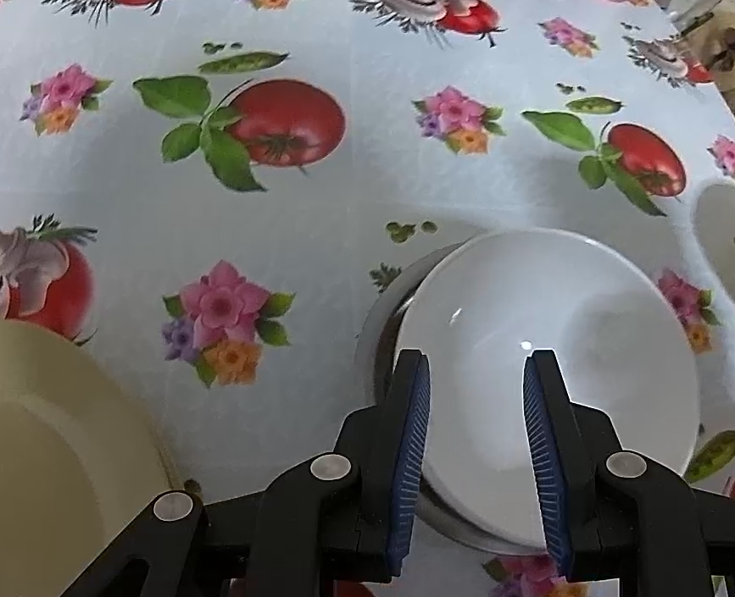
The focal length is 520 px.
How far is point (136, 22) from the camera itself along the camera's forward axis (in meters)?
0.294

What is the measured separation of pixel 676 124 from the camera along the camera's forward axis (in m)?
0.345

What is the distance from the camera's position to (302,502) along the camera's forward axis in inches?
3.03

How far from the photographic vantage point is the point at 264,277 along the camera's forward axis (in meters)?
0.235

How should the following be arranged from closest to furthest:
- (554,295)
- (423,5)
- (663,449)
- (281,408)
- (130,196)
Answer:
(663,449), (554,295), (281,408), (130,196), (423,5)

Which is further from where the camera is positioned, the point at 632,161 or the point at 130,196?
the point at 632,161

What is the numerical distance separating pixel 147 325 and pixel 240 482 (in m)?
0.077

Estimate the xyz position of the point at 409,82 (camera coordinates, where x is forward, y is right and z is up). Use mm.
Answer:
(307, 24, 135)

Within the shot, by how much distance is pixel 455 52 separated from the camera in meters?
0.330

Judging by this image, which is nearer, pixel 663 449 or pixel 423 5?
pixel 663 449

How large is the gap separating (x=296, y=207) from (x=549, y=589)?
0.698 feet

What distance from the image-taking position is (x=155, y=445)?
6.66 inches

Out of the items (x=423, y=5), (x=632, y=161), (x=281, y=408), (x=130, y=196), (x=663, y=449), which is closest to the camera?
(x=663, y=449)

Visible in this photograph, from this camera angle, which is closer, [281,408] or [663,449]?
[663,449]

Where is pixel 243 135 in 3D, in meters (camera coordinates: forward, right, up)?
(0.268, -0.069, 0.086)

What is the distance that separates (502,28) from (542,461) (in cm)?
36.3

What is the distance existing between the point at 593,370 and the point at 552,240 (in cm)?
5.1

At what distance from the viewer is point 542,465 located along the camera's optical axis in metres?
0.091

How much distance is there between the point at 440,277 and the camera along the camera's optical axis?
0.542ft

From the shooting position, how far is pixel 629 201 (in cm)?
29.4

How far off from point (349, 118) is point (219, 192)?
0.088 metres

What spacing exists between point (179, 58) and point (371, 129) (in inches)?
5.21

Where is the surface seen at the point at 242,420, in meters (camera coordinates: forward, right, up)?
(0.207, -0.052, -0.050)
